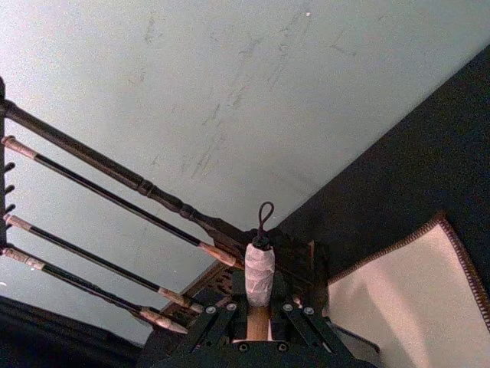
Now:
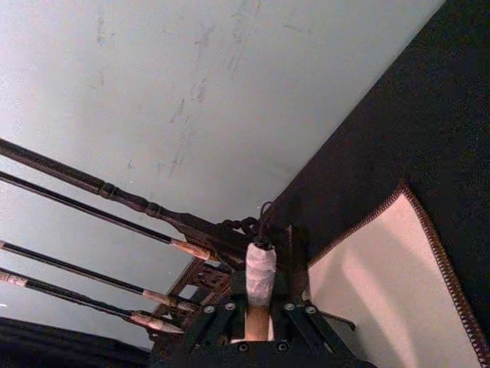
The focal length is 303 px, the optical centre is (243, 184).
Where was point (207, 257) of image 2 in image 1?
[232, 264]
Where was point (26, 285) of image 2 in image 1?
[43, 269]
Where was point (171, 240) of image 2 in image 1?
[199, 243]
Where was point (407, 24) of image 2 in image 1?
[452, 57]
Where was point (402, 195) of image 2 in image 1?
[438, 225]
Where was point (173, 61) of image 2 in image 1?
[215, 67]
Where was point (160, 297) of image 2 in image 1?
[174, 296]
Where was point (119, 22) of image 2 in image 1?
[169, 24]
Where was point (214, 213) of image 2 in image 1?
[230, 218]
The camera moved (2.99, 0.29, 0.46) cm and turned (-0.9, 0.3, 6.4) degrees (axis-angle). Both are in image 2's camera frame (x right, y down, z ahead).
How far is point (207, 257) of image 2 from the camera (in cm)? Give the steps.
Match in image 1: (232, 264)
Lens distortion: small
Corrected for the turn = (232, 264) rotated by (0.9, -0.3, -6.4) degrees = (239, 260)
Disparity in x = 239 - 207 = 32 px
Pixels from centre = 239 - 243 = -4 px
Depth = (focal length · move right - pixels from centre · move ahead) / disparity = (303 · 2.99 - (-4) · 0.46) / 32 = (905.97 - (-1.84)) / 32 = 907.81 / 32 = 28.4 cm
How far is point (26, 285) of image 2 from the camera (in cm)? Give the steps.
Match in image 1: (43, 269)
Lens distortion: small
Corrected for the turn = (43, 269) rotated by (0.9, -0.3, -6.4) degrees = (52, 286)
Disparity in x = 52 - 26 = 26 px
Pixels from centre = 52 - 243 = -191 px
Depth = (focal length · move right - pixels from centre · move ahead) / disparity = (303 · 2.99 - (-191) · 0.46) / 26 = (905.97 - (-87.86)) / 26 = 993.83 / 26 = 38.2 cm
